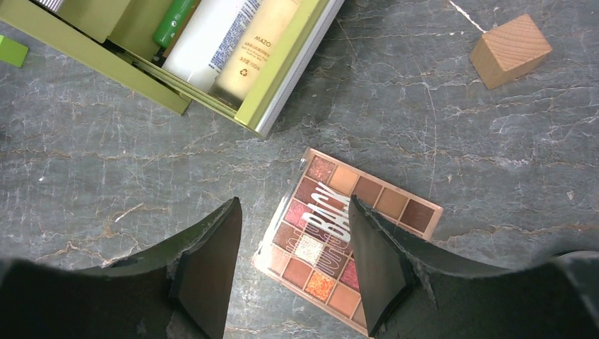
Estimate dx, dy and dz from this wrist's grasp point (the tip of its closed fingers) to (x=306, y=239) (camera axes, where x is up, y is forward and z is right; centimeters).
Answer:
(-3.5, 7.9, 0.8)

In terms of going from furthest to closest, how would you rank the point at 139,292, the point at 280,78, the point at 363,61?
the point at 363,61, the point at 280,78, the point at 139,292

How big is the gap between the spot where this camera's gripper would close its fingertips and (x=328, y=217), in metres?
0.082

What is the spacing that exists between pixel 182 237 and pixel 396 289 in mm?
64

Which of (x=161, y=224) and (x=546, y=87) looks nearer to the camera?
(x=546, y=87)

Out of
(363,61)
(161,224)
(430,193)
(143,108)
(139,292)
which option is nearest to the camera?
(139,292)

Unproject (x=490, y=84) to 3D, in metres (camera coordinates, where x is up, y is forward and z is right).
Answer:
(0.061, 0.214, 0.136)

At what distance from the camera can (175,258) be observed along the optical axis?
0.251ft

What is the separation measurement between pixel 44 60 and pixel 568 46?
494mm

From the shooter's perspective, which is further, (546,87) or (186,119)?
(186,119)

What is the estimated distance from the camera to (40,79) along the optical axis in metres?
0.339

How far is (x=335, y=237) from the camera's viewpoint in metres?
0.222

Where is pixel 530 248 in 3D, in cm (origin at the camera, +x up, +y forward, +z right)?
(-5.1, 19.7, 15.2)

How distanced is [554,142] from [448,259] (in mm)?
191

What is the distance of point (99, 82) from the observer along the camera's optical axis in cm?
31.6

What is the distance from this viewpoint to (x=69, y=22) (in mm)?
183

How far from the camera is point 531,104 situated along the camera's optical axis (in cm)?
21.1

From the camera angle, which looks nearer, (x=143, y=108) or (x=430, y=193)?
(x=430, y=193)

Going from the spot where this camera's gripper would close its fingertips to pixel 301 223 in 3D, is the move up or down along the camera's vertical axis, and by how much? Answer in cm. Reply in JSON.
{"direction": "down", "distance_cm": 2.3}

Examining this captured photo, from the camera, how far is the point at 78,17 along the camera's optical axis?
18.5 centimetres

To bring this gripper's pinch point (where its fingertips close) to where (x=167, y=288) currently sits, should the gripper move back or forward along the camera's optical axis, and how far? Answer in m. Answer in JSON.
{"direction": "back", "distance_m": 0.085}

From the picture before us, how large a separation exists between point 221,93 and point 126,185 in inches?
5.69

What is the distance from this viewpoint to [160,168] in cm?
27.9

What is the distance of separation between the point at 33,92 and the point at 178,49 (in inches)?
9.36

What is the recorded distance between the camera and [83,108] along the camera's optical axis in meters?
0.316

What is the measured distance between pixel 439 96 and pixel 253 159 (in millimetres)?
153

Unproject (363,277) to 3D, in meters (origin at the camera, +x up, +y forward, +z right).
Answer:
(-0.041, 0.117, 0.025)
